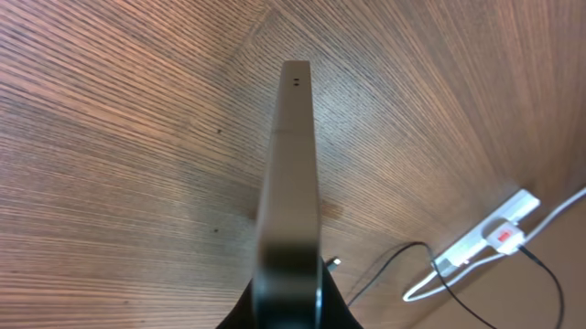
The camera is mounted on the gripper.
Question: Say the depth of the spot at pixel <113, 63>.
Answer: Approximately 13.6 cm.

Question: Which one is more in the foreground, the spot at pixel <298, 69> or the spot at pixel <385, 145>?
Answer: The spot at pixel <298, 69>.

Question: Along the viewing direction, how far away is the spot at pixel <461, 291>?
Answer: Approximately 84.8 cm.

